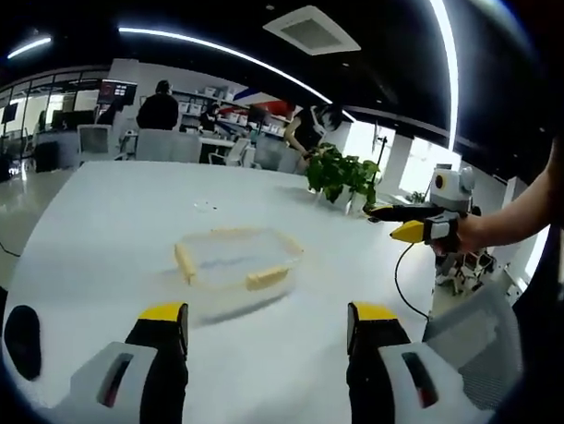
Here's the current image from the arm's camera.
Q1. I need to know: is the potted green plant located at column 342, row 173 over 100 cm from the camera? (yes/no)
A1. no

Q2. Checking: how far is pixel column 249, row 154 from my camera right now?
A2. 314.5 cm

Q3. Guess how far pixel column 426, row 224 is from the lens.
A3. 21.0 cm

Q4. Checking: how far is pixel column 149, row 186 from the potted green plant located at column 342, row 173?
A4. 74.9 cm

